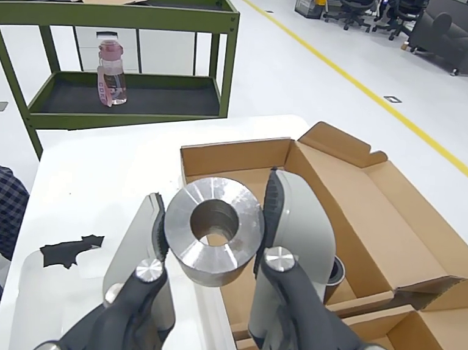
Jaw opening for the short metal cylinder at [216, 207]? -> About 3.8 centimeters
How far off is the short metal cylinder at [216, 207] from whoever took this picture? -> About 11.7 centimeters
How far is the short metal cylinder at [216, 207] from the green cart at [67, 100]? -> About 116.9 centimeters
